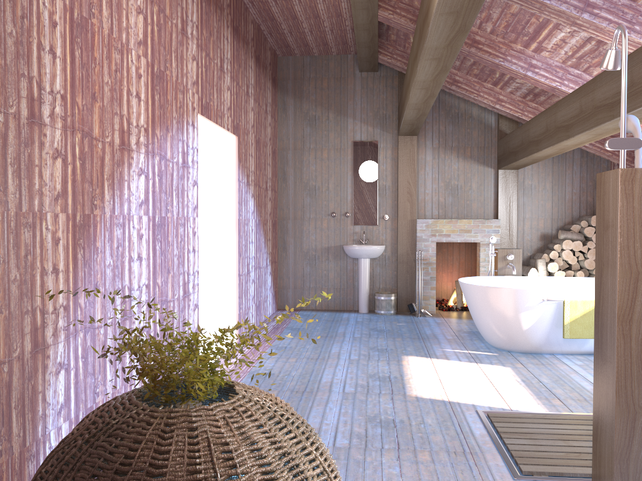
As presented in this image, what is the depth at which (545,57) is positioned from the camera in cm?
546

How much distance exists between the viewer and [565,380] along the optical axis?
4398 mm

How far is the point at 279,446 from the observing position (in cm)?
144

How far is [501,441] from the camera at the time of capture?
10.5 ft

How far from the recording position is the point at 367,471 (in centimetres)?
278

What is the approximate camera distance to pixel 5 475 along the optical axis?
223 centimetres

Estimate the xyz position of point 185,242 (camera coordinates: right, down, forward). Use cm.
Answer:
(-104, 1, 426)

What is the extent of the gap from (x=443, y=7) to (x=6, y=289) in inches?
104

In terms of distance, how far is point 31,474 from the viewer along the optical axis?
7.87 feet

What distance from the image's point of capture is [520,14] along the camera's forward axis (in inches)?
191

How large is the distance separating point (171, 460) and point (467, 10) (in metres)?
2.87

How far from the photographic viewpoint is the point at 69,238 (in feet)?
8.82

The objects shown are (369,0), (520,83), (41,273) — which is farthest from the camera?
(520,83)

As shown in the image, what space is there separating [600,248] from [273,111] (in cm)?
577

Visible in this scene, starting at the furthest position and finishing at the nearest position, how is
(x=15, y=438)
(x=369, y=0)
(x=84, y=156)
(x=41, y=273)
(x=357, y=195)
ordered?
(x=357, y=195), (x=369, y=0), (x=84, y=156), (x=41, y=273), (x=15, y=438)

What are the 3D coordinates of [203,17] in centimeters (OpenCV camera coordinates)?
(-99, -188, 467)

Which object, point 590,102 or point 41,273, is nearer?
point 41,273

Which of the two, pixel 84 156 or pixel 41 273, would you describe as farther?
pixel 84 156

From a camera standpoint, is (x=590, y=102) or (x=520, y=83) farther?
(x=520, y=83)

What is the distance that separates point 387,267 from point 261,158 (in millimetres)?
2391

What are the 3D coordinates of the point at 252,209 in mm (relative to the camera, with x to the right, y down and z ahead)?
(-796, -360, 6449)

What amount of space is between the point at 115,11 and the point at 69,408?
2.15 metres

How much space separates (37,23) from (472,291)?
426 cm
